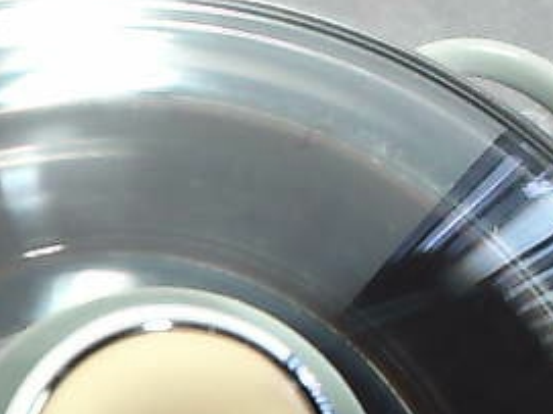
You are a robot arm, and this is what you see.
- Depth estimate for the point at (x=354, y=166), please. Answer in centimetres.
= 21.2
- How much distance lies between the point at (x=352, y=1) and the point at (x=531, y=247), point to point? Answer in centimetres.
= 22.5
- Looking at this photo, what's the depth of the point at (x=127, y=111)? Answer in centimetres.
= 20.8
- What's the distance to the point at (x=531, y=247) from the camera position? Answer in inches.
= 8.0
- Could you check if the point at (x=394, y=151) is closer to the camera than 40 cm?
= Yes
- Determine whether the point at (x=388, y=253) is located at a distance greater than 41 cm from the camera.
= No
